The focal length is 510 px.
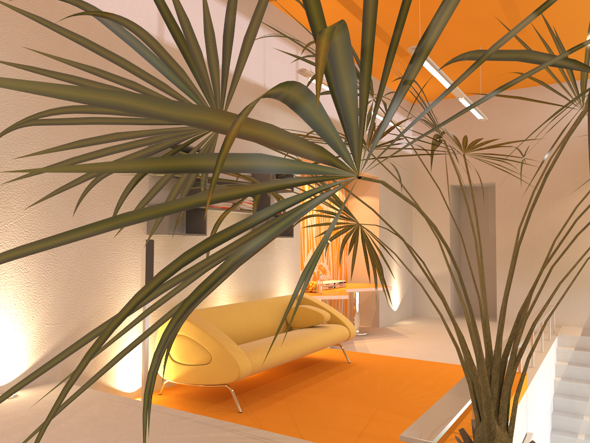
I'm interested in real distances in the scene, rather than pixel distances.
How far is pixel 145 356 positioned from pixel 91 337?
355 centimetres

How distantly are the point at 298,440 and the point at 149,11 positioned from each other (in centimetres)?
372

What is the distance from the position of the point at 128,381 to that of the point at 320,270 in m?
4.46

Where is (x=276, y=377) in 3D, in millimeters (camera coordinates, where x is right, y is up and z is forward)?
(-180, -1501, 4921)

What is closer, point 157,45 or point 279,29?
point 157,45

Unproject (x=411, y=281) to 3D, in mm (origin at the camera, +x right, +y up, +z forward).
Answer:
(2322, -1204, 10218)

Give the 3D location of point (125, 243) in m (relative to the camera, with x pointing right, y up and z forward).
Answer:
(-1.39, -0.18, 4.21)

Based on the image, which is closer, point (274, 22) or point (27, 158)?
point (27, 158)

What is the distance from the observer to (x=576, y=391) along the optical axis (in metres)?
7.35

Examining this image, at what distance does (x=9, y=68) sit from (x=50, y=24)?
262 cm

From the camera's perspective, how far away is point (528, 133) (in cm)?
929

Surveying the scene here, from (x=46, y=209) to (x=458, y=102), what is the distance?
329 inches

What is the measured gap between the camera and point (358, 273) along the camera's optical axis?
902 cm

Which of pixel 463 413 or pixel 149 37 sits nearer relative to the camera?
pixel 149 37

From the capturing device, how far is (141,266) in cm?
401

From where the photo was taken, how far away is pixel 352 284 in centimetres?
849

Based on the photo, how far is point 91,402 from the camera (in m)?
3.16

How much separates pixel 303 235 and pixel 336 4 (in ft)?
10.9

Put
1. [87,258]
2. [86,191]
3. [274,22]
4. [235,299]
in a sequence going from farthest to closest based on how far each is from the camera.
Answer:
1. [274,22]
2. [235,299]
3. [87,258]
4. [86,191]

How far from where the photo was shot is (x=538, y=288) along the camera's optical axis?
9.10m

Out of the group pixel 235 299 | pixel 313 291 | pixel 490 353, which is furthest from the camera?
pixel 313 291

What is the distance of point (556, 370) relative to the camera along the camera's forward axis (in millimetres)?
7684

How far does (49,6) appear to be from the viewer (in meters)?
3.67
